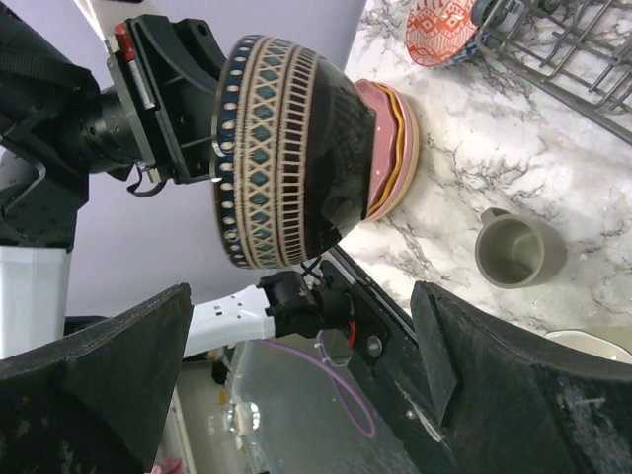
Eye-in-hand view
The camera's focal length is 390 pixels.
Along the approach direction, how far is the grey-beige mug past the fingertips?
about 15.6 centimetres
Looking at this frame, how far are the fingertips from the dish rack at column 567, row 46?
about 38.0 centimetres
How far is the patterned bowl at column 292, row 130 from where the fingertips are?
about 6.0 centimetres
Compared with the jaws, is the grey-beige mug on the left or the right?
right
